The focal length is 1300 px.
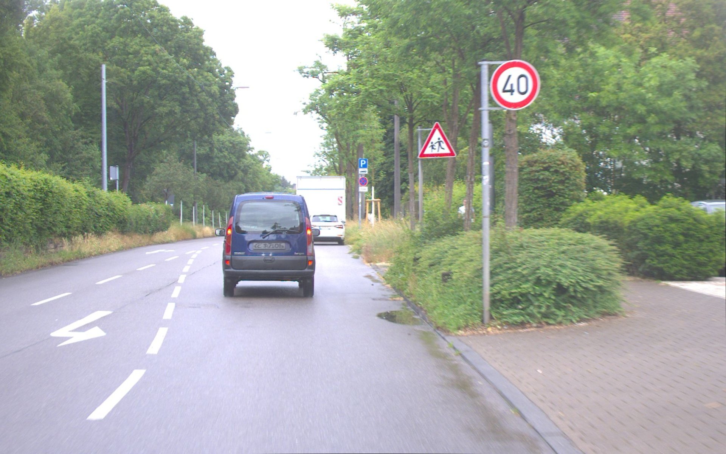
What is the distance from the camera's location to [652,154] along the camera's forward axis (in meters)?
37.7

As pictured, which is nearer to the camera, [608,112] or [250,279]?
[250,279]

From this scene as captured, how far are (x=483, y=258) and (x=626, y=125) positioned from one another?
2194 centimetres

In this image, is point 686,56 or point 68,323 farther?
point 686,56

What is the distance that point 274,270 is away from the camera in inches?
863

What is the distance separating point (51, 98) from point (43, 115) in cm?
150

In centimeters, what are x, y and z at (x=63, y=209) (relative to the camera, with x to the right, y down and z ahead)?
(-880, -39, 3838)

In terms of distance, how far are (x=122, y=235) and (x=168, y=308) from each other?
103ft

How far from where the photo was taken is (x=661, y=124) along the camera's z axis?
37961 millimetres

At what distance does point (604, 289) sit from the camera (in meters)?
15.7

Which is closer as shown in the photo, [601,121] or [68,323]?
[68,323]

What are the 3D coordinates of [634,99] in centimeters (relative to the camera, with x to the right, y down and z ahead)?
(808, -359, 3825)

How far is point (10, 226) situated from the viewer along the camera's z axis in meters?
32.6

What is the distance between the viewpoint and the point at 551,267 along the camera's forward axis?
51.5 feet

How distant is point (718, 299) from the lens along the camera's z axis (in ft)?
58.6

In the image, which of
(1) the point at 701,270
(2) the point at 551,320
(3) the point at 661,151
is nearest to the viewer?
(2) the point at 551,320

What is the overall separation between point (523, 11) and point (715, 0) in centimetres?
2418

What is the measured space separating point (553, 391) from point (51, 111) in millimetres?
59719

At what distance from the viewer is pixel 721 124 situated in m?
38.9

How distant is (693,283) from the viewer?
21.2 m

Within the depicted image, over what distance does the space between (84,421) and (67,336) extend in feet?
20.5

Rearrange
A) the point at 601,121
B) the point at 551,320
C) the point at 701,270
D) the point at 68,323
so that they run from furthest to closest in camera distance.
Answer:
1. the point at 601,121
2. the point at 701,270
3. the point at 68,323
4. the point at 551,320

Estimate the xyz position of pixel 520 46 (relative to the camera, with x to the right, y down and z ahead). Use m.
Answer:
(2.35, -2.56, 19.00)
